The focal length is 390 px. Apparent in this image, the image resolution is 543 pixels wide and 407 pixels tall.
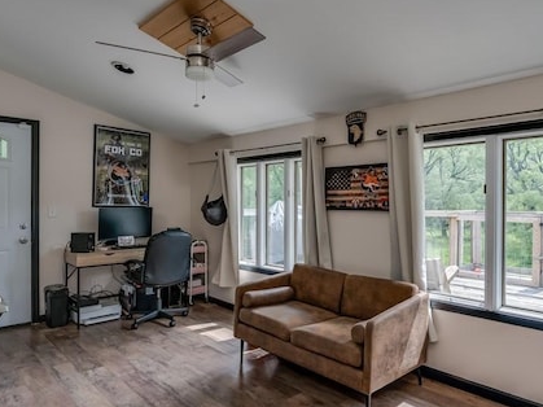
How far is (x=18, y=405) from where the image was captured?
9.01ft

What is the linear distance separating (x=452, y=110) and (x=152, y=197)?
4021mm

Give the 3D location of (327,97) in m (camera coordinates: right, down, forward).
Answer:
(0.49, -0.91, 3.31)

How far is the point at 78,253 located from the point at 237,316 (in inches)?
84.3

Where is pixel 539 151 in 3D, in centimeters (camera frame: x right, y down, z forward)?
(183, -36, 244)

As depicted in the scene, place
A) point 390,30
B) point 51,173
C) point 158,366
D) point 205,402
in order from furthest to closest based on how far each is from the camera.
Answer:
1. point 51,173
2. point 158,366
3. point 205,402
4. point 390,30

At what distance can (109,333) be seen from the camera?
13.6 ft

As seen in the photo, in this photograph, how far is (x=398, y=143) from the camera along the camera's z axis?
2986 millimetres

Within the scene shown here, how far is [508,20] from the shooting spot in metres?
1.94

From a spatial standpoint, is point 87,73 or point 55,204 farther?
point 55,204

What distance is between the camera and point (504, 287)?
2583 mm

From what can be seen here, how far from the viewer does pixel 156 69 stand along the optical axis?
11.4 feet

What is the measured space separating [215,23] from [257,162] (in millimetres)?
2258

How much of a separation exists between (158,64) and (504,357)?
347 cm

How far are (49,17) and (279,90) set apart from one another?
1750 millimetres

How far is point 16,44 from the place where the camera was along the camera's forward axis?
3686 millimetres

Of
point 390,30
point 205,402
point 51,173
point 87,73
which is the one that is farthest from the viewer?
point 51,173

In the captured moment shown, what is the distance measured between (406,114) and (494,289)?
4.87 ft

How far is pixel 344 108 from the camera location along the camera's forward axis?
11.3 feet

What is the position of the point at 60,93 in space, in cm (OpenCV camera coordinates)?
(-238, -125, 474)

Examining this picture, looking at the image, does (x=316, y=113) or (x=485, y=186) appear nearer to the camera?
(x=485, y=186)

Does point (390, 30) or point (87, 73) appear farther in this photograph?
point (87, 73)

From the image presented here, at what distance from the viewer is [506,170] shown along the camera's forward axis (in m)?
2.58
